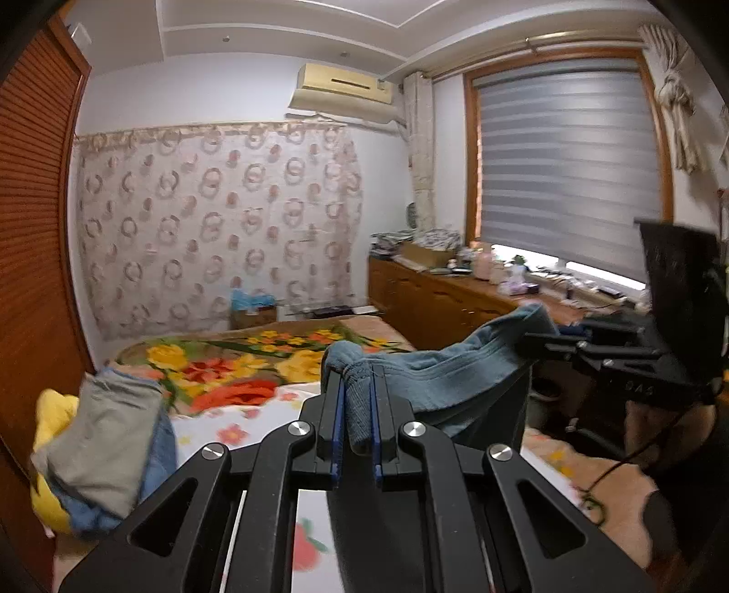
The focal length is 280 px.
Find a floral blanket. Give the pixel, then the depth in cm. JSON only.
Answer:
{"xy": [237, 365], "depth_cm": 107.8}

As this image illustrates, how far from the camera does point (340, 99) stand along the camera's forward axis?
1.716 meters

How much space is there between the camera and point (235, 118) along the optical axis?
1550 mm

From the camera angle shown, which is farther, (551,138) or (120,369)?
(551,138)

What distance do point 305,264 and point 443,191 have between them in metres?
1.238

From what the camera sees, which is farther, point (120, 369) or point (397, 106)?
point (397, 106)

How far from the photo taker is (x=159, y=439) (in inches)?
10.98

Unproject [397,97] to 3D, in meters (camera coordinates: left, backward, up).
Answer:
(-0.363, -1.974, 1.853)

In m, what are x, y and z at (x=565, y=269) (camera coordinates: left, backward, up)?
(-1.289, -1.389, 0.235)

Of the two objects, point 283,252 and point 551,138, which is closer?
point 551,138

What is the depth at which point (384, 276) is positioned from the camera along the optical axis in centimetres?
222.7

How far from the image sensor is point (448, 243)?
192.4 cm

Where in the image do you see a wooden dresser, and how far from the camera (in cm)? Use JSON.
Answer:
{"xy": [437, 297], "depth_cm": 177.4}

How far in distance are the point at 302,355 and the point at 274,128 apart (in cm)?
163.9

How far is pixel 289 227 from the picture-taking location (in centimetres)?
199.6

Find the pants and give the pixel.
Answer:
[437,378]

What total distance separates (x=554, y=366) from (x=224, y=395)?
68.87 inches

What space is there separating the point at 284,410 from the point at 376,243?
2.005 meters

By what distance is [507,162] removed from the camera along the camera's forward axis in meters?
1.563

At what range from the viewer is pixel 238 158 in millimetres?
1663
